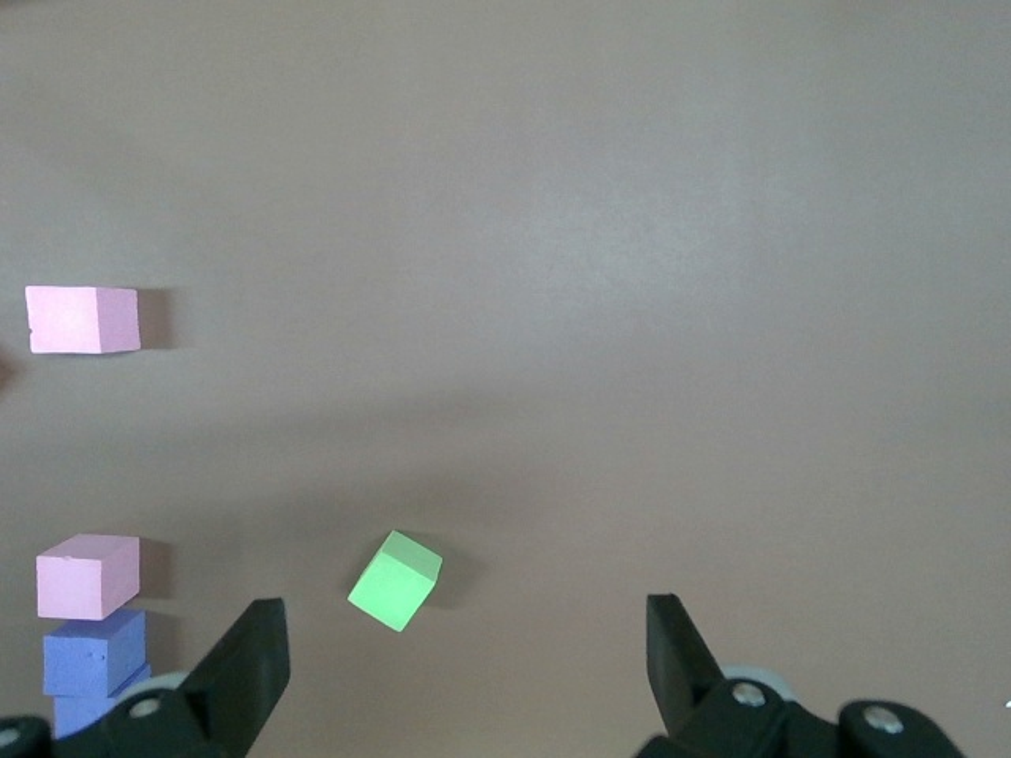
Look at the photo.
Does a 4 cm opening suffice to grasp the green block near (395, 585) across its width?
No.
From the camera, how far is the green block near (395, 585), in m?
Somewhere near 0.560 m.
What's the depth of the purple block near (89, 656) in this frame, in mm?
569 mm, roughly.
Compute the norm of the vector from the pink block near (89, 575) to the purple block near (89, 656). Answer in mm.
Around 78 mm.
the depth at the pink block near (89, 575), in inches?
Around 22.2 in.
